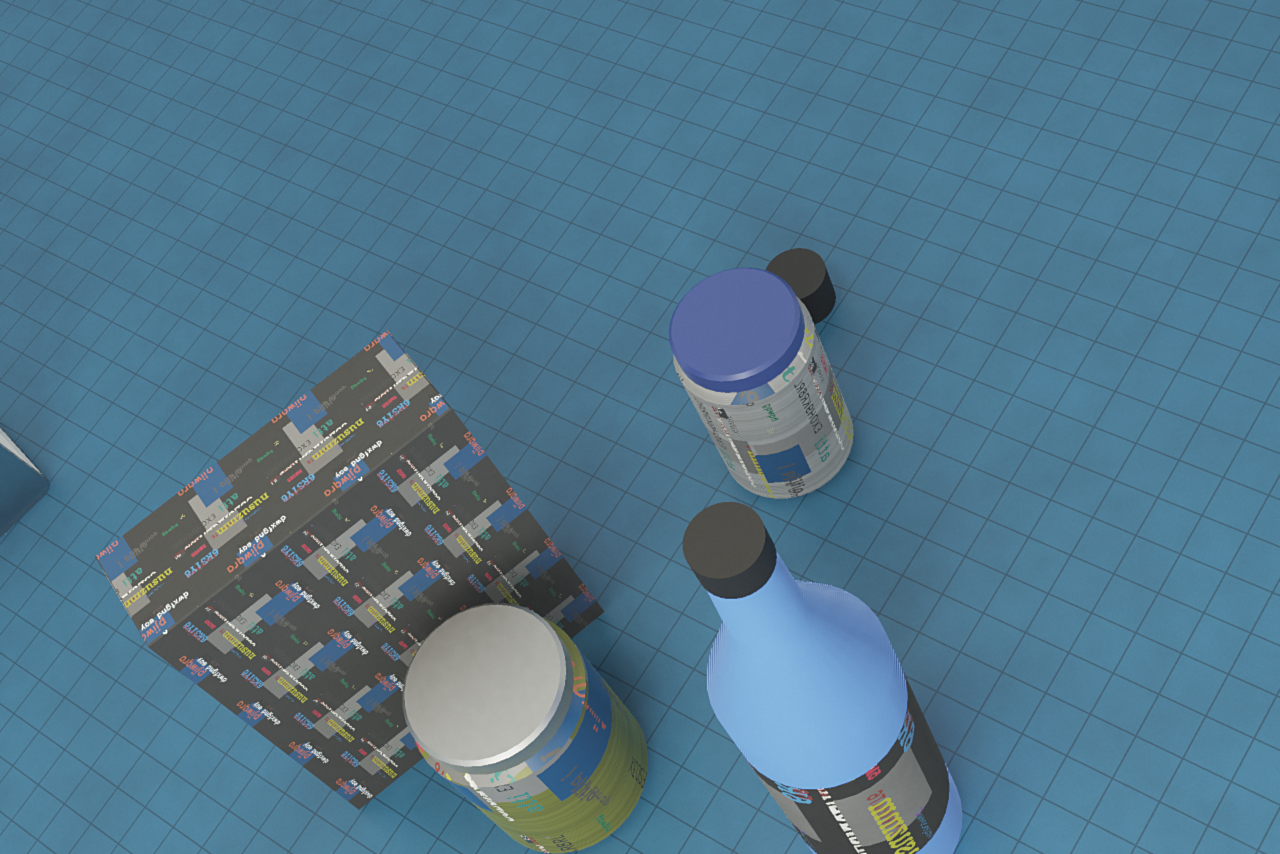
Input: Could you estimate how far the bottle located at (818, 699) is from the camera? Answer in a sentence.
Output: The depth is 69.0 centimetres.
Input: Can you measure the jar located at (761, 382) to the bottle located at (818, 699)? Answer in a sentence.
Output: I get 23.4 centimetres.
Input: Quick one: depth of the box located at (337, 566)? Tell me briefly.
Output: 82.6 centimetres or so.
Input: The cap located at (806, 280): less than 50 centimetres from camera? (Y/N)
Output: N
